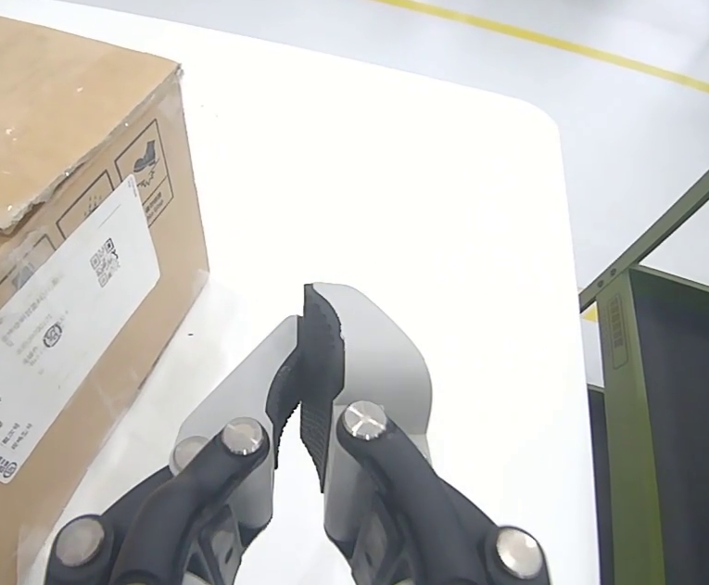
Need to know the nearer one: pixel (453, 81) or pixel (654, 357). That's pixel (654, 357).
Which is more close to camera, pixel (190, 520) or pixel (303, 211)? Pixel (190, 520) is closer to the camera.
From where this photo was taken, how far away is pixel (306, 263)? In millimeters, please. About 358 millimeters.
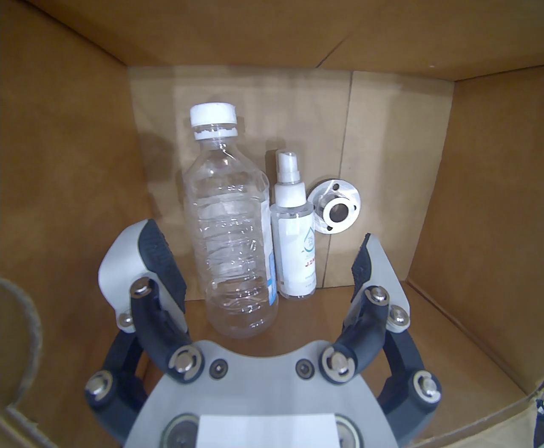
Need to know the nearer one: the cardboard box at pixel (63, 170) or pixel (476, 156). That's the cardboard box at pixel (63, 170).
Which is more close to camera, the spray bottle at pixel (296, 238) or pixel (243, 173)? Pixel (243, 173) is closer to the camera.
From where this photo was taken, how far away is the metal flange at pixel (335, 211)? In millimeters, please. About 199 millimeters.
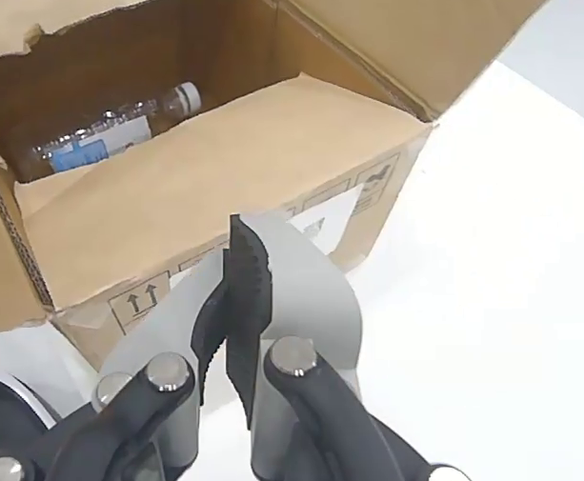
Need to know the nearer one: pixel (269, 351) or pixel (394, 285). That's pixel (269, 351).
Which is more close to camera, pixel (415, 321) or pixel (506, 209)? Pixel (415, 321) is closer to the camera.
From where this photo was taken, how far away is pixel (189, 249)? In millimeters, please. About 217 millimeters.
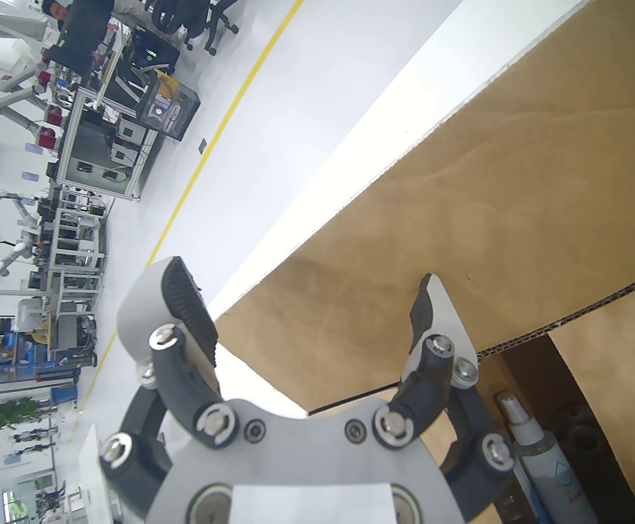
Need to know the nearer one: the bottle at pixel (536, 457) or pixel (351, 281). That's pixel (351, 281).
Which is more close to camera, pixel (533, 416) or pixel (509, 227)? Pixel (509, 227) is closer to the camera.
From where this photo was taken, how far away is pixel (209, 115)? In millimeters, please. About 2104 millimeters.
